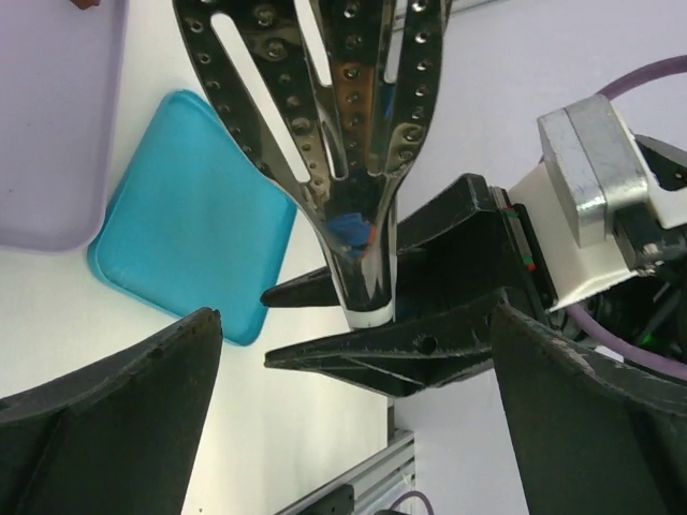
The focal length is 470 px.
**what is the distance from camera to the point at (573, 84) minus the distance to the point at (617, 163)**
53.2cm

**what is the distance from camera to the point at (459, 361) minus the distance to the point at (656, 413)**
14.3cm

**what is the distance from camera to the point at (257, 309) minus the distance to the point at (67, 273)**
15.1cm

**camera to the point at (269, 388) distance pls**
49.2cm

**Work out how far the point at (573, 84) is from the point at (656, 413).**
73.3cm

**How far would I have to move to get from the point at (257, 309) to the point at (269, 388) in a straight line?**
8.8cm

